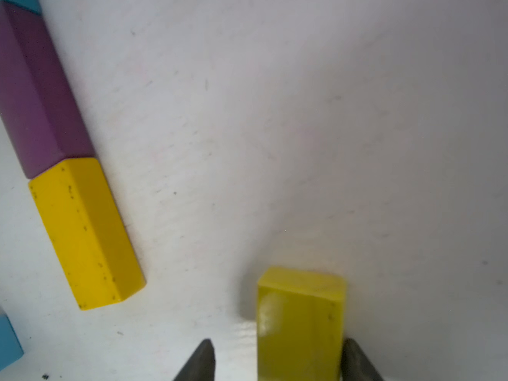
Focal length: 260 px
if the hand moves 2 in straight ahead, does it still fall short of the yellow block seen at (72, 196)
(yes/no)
No
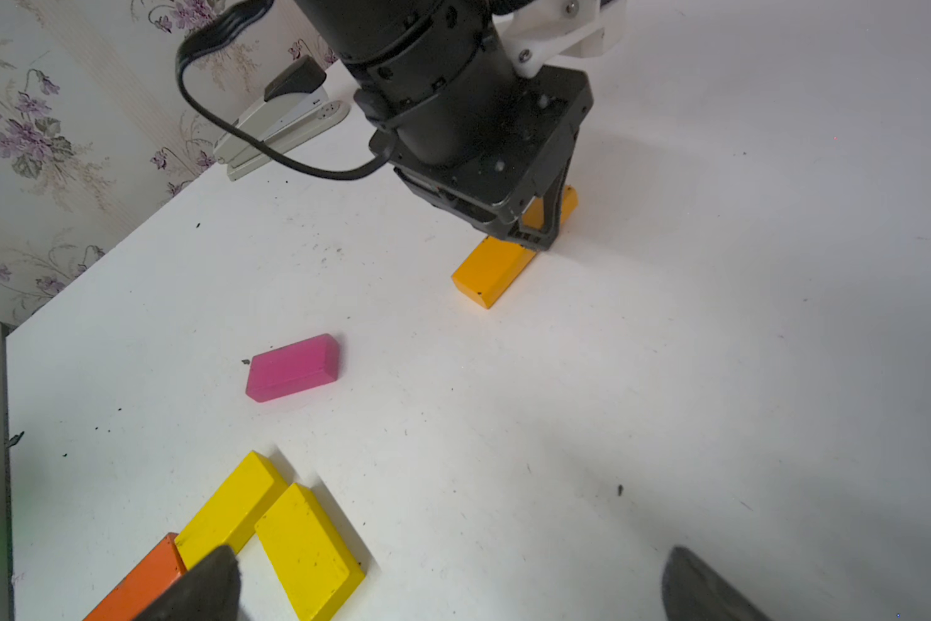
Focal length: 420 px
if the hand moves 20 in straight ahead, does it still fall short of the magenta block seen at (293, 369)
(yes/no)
No
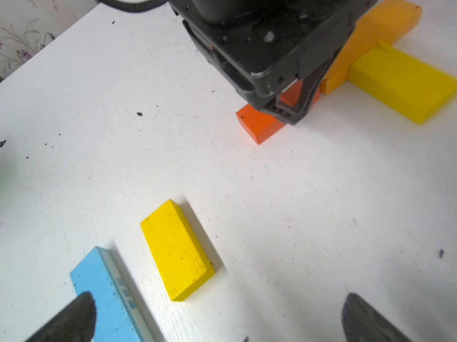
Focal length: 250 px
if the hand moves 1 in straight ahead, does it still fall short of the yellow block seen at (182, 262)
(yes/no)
Yes
